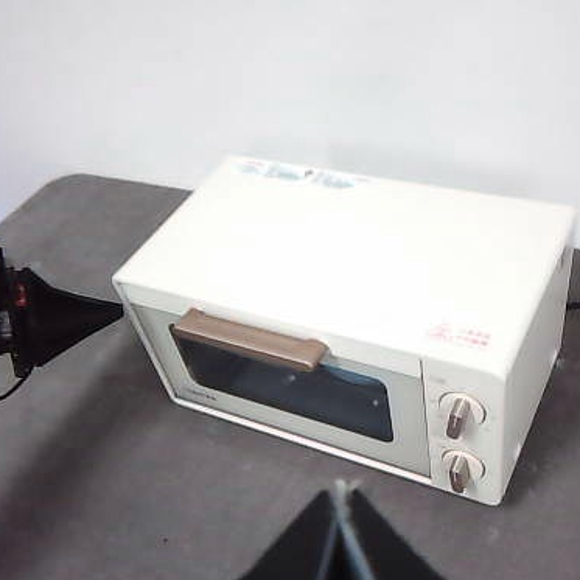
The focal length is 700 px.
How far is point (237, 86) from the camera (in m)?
0.901
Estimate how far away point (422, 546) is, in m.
0.636
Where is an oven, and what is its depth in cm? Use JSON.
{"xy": [377, 234], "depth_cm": 61.9}
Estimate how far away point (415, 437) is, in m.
0.601
